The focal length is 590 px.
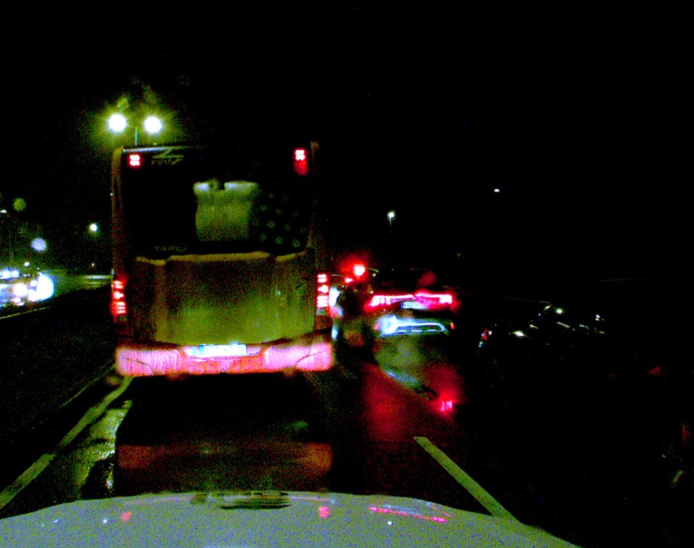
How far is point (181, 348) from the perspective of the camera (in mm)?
6454

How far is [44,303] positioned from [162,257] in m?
7.06

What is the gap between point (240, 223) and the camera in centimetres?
655

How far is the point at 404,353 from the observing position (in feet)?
32.7

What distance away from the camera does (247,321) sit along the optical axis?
6552 mm

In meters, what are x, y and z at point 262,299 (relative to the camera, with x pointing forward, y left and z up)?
(6.59, 0.94, -0.28)

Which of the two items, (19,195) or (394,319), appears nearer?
(394,319)

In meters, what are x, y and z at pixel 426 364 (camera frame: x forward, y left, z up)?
(9.81, -1.21, -1.41)

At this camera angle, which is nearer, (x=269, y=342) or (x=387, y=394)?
(x=269, y=342)

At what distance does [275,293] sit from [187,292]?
0.99 metres

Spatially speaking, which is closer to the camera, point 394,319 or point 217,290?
point 217,290

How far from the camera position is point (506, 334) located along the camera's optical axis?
6.63 metres

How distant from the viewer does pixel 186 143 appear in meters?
6.47

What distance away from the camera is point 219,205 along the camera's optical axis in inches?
255

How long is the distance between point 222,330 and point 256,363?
0.52 meters

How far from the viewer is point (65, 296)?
50.1 ft

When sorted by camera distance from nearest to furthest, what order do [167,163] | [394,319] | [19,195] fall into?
1. [167,163]
2. [394,319]
3. [19,195]

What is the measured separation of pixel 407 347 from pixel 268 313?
13.5 feet

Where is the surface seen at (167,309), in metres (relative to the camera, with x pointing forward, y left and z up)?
(6.39, 2.00, -0.39)

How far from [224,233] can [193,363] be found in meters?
1.48

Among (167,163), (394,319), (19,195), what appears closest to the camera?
(167,163)

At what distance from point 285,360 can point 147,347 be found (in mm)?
1555

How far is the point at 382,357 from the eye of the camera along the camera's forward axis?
33.7ft
